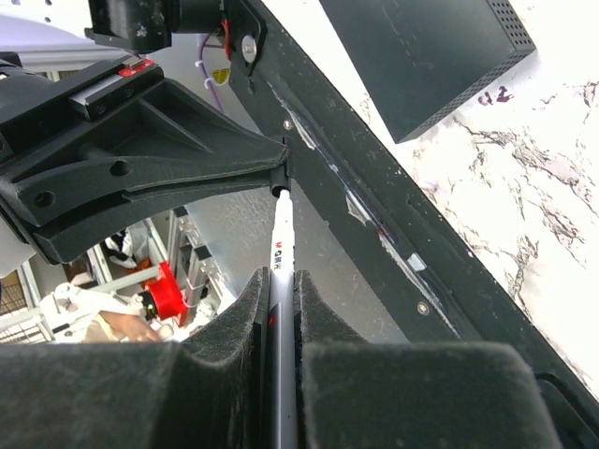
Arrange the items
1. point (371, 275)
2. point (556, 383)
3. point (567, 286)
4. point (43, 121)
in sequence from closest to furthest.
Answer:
point (43, 121)
point (567, 286)
point (556, 383)
point (371, 275)

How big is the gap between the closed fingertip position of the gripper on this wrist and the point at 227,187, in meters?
0.068

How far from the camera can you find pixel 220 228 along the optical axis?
2.244ft

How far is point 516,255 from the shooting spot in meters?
0.252

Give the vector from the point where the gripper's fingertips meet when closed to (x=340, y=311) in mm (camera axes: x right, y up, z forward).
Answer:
(52, -82, 295)

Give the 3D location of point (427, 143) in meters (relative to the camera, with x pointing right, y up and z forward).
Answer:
(0.096, 0.064, 0.281)

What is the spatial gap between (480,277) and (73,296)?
3.339 feet

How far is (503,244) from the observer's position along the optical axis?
257 millimetres

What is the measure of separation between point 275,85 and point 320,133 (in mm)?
86

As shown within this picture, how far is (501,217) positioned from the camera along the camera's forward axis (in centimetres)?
25.2

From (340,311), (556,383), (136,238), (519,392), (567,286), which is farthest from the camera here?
(136,238)

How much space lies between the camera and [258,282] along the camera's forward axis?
0.125 metres

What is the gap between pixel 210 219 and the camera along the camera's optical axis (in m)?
0.715

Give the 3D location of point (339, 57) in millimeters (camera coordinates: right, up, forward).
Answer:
(33, 152, 326)

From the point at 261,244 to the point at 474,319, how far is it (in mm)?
340

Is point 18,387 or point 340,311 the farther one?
point 340,311

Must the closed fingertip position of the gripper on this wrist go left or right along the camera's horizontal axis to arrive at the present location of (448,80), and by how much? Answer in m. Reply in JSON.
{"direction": "right", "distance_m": 0.097}

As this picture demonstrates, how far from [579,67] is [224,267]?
2.103 feet

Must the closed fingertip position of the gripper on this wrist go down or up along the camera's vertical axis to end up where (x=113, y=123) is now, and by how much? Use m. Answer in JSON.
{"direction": "up", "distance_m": 0.069}

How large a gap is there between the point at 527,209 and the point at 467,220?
44 millimetres

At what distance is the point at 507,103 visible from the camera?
0.227 m

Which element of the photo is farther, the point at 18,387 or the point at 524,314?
the point at 524,314

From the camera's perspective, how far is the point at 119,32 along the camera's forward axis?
1.233ft

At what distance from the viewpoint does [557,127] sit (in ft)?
0.686

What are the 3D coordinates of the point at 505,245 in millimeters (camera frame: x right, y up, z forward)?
(143, -13, 255)

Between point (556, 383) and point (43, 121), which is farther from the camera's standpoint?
point (556, 383)

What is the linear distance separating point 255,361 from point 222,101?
502mm
